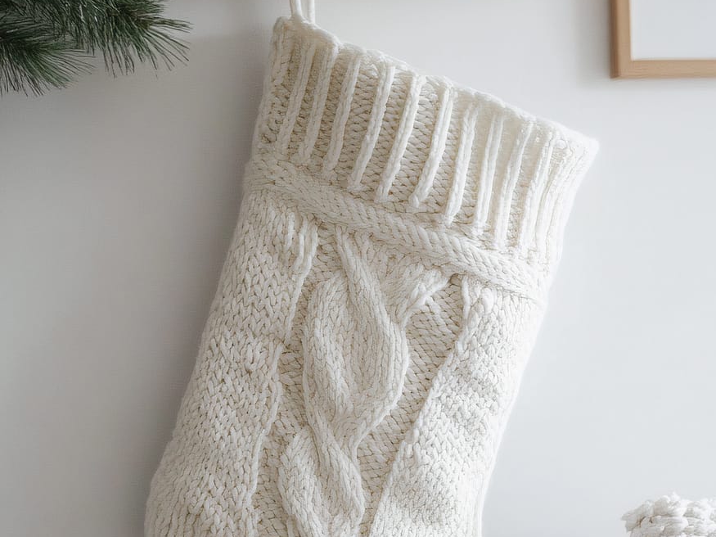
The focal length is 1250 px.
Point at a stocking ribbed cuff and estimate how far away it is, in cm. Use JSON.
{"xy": [413, 155], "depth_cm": 66.9}
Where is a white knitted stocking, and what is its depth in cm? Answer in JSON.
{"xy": [380, 440], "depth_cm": 66.8}
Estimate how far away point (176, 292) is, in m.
0.73
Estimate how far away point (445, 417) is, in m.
0.67
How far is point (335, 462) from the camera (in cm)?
66.2
